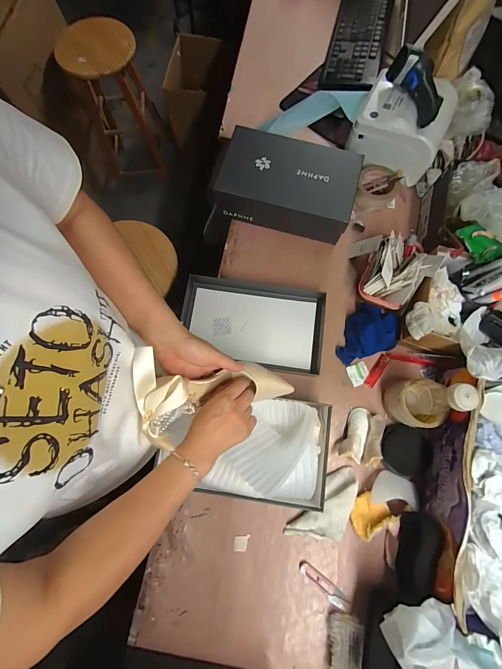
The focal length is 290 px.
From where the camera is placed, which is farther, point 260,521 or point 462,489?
point 260,521

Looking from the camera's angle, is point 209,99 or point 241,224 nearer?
point 241,224

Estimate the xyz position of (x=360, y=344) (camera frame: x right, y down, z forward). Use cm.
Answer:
(22.9, 2.1, 61.6)

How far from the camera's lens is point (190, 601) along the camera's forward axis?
528 millimetres

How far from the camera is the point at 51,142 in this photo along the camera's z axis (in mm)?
283

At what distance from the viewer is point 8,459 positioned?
20.6cm

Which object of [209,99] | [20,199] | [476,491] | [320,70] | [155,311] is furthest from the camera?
[209,99]

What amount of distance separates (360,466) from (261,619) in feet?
1.05

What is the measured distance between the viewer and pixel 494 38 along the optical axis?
26.92 inches

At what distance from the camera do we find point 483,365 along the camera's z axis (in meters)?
0.48

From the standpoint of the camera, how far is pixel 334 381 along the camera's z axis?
0.62 m

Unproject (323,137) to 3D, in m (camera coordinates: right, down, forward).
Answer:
(0.192, -0.522, 0.778)

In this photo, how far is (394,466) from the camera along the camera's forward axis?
56.5 centimetres

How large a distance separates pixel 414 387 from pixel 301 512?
33.2 centimetres

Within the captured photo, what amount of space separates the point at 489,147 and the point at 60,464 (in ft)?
3.52

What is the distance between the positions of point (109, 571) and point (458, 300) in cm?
67.3

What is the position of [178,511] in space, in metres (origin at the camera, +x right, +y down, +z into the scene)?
(-0.138, 0.337, 0.558)

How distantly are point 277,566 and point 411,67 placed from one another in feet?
3.33

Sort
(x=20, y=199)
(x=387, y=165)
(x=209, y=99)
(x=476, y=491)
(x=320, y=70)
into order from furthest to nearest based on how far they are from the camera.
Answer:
(x=209, y=99) > (x=320, y=70) > (x=387, y=165) > (x=476, y=491) > (x=20, y=199)

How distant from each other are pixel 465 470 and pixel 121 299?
1.870ft

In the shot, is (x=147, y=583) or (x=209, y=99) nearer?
(x=147, y=583)

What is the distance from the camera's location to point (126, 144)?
4.869ft

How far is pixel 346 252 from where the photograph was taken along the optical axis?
691 millimetres
